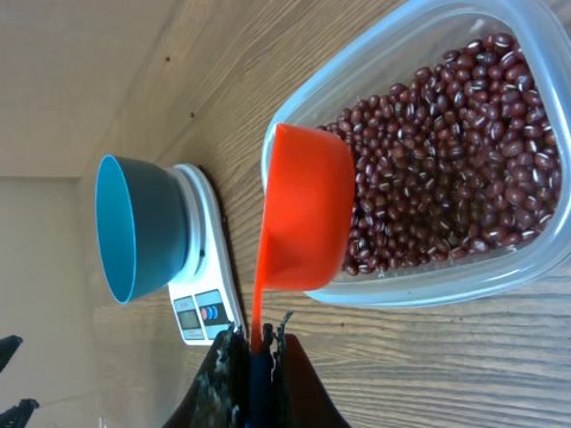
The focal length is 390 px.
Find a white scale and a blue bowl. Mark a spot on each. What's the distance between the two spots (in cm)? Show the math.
White scale: at (200, 287), depth ≈ 44.4 cm
Blue bowl: at (143, 230), depth ≈ 36.7 cm
Difference across the image ≈ 8.0 cm
Depth difference = 44.4 − 36.7 = 7.7 cm
Distance = √(difference across the image² + depth difference²) = √(8.0² + 7.7²) = 11.1 cm
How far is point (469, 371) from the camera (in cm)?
21.7
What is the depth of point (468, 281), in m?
0.140
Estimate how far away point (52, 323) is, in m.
1.051
